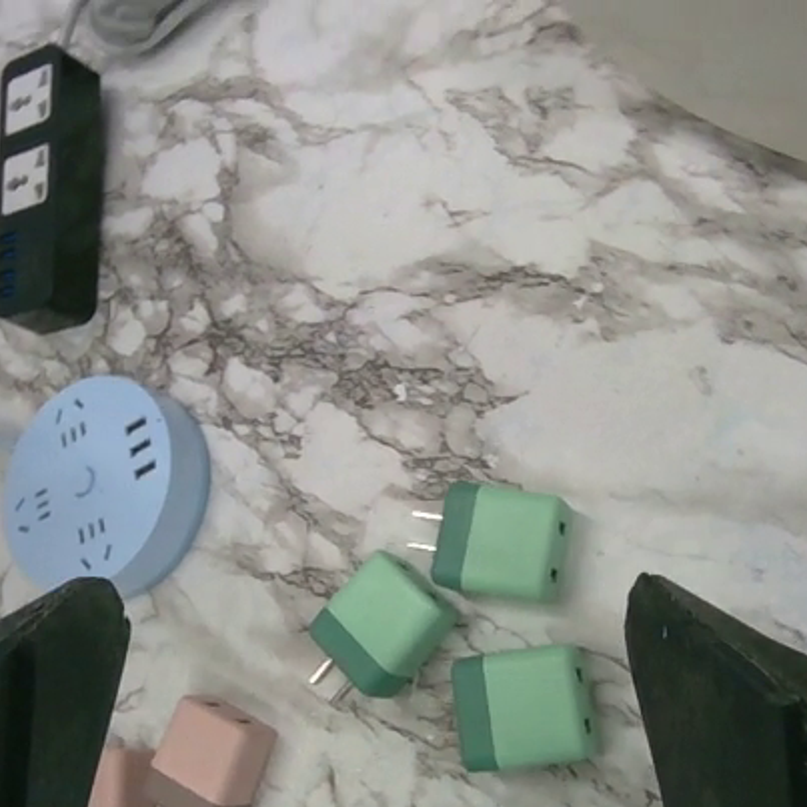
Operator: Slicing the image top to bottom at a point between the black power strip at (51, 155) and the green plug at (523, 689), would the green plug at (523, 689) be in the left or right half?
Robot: Right
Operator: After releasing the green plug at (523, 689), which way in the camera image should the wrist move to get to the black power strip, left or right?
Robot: Left
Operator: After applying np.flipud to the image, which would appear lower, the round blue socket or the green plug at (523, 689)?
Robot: The round blue socket
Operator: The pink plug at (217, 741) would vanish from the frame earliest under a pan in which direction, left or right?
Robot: Right
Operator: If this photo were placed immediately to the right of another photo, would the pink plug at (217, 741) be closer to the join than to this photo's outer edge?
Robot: Yes
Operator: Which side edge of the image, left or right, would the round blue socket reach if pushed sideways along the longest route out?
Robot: Right
